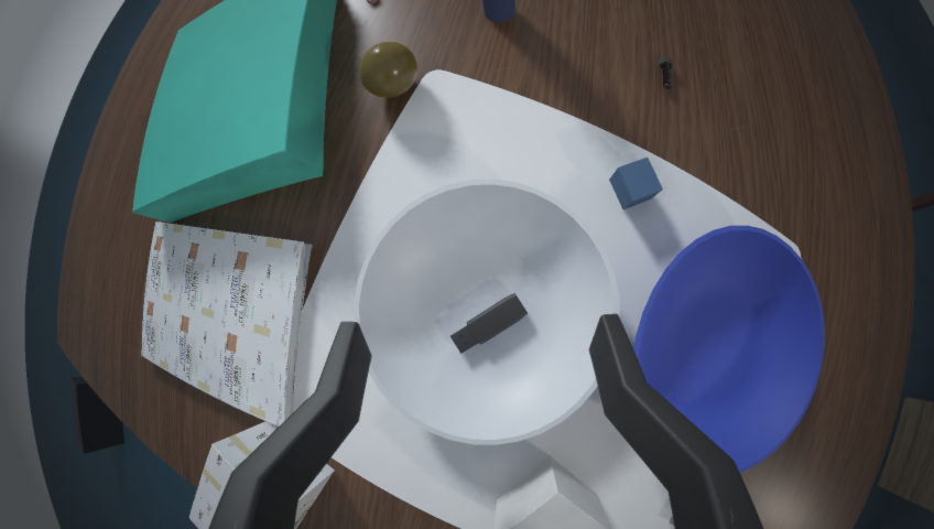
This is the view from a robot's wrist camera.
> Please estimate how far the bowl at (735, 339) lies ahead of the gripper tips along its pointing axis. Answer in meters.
0.034
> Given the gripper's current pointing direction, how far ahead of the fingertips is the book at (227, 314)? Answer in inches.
2.8
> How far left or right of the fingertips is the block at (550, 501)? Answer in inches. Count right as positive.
1.5
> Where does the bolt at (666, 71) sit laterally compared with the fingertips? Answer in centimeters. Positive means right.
13.8
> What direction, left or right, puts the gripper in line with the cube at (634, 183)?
right
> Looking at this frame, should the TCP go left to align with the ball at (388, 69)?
Yes
